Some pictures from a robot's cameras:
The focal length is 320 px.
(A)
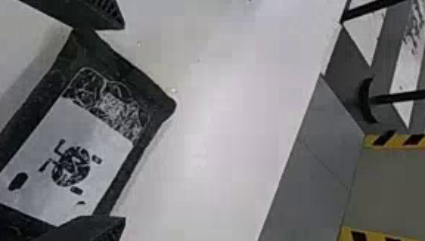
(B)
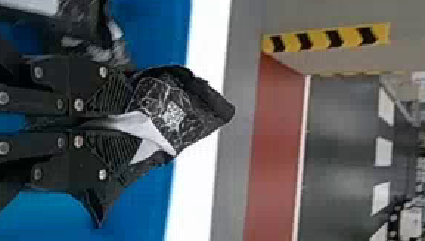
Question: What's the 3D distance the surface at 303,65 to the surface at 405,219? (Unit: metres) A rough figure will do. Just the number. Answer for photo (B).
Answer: 6.7

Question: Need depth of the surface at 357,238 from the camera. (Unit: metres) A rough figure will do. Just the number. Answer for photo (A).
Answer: 1.6

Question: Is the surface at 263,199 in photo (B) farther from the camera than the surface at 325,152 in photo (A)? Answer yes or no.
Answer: Yes.

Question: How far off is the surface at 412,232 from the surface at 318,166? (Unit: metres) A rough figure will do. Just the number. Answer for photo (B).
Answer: 5.5

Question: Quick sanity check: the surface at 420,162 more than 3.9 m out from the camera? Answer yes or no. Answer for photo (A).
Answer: No.

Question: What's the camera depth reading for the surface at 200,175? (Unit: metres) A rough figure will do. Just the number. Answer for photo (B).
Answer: 0.5

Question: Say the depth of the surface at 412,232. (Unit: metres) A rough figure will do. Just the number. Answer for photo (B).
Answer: 7.0

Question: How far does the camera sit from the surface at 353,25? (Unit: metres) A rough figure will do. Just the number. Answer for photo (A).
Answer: 2.0

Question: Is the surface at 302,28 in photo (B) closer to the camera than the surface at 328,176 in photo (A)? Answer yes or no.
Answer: No.

